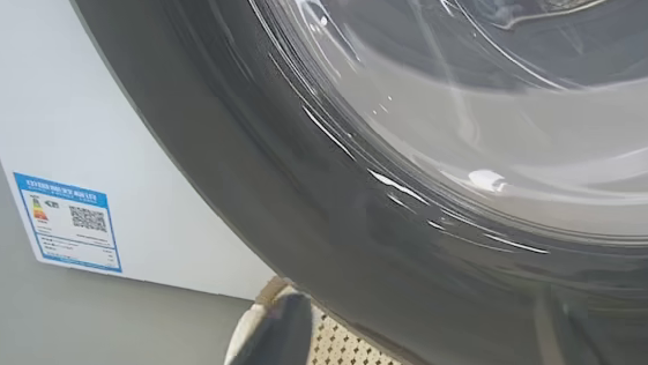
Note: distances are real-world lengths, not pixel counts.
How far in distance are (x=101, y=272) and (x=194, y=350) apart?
10.9 centimetres

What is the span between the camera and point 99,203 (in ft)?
1.547

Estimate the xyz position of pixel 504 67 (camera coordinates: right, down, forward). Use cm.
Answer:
(11.8, -7.6, 36.3)

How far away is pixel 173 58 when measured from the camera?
11.72 inches

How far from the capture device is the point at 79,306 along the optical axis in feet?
1.782

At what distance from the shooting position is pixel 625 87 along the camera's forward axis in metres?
0.344

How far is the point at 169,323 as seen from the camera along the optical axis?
0.544 metres

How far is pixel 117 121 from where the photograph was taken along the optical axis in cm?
40.2

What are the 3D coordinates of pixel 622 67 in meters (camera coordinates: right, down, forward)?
(0.191, -0.075, 0.340)

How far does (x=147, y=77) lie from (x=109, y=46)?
23 millimetres

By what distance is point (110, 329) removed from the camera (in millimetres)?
533

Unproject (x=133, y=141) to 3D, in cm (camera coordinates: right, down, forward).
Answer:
(-12.6, -2.7, 41.6)

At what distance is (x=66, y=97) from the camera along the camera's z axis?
0.393 m

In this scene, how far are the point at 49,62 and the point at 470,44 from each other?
25.7cm

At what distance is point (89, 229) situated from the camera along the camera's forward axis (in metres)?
0.496
